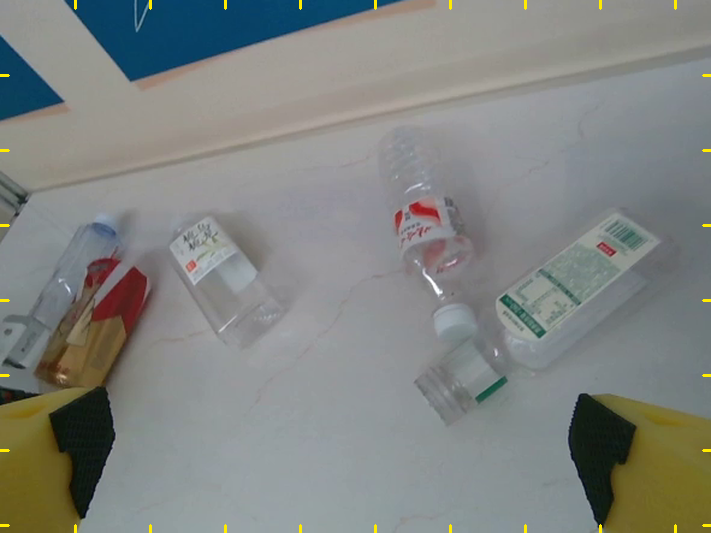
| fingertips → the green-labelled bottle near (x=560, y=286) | 0.281 metres |
